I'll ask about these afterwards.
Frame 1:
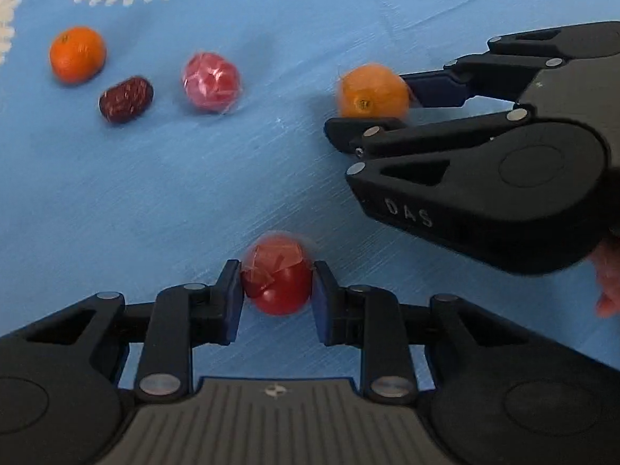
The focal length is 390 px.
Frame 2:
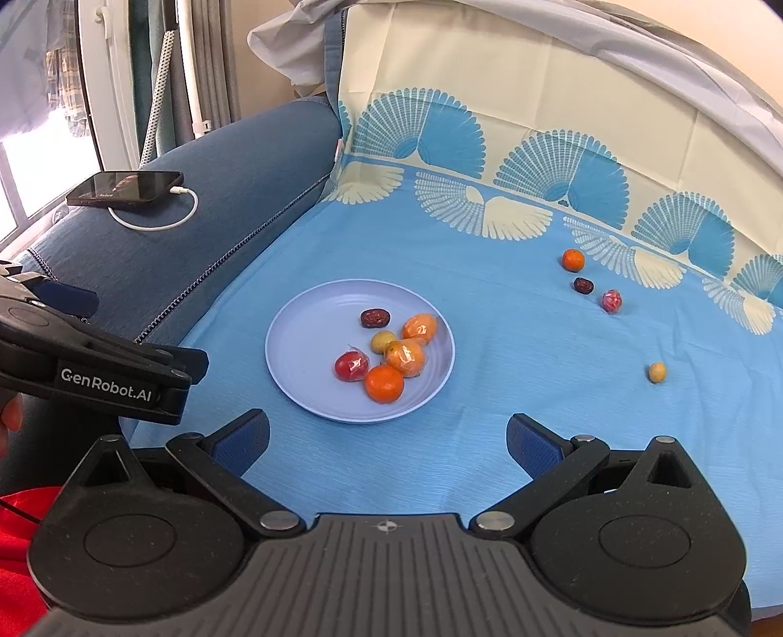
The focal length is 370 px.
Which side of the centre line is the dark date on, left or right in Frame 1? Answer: left
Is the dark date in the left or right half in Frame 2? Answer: right
